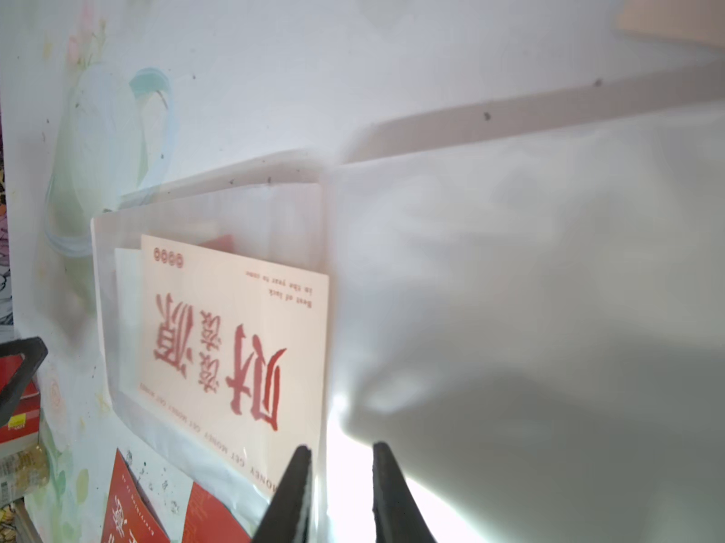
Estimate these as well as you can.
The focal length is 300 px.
Looking through the camera, the spot at pixel (693, 260) is about 0.077 metres away.
In camera coordinates, the spot at pixel (572, 88) has a depth of 0.088 metres.
The distance between the lens and the spot at pixel (265, 135) is 0.143 metres.
The segment joining the spot at pixel (609, 126) and the spot at pixel (265, 135) has a length of 0.126 metres.
Measured from the camera, the spot at pixel (161, 243) is 0.174 metres away.
The spot at pixel (255, 404) lies at roughly 0.139 metres from the camera.
The estimated depth of the spot at pixel (65, 27) from the camera is 0.260 metres.
The photo places the spot at pixel (609, 126) at a depth of 0.084 metres.
